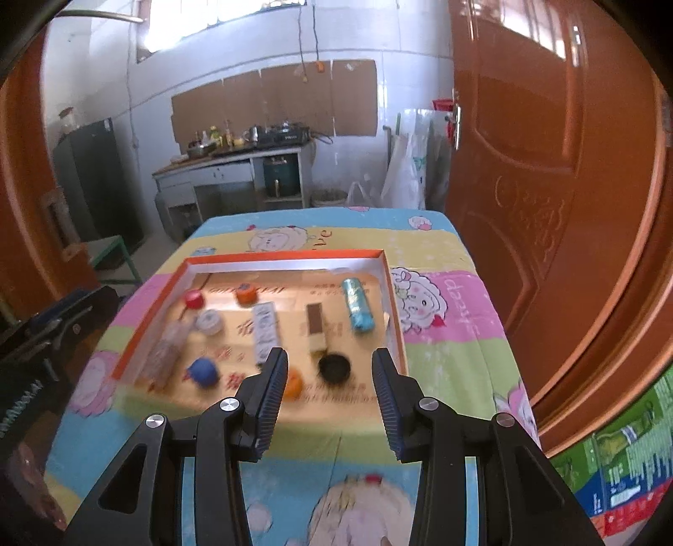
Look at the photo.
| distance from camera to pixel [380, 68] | 139.7 centimetres |
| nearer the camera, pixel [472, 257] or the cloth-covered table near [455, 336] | the cloth-covered table near [455, 336] |
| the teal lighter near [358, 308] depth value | 27.6 centimetres |
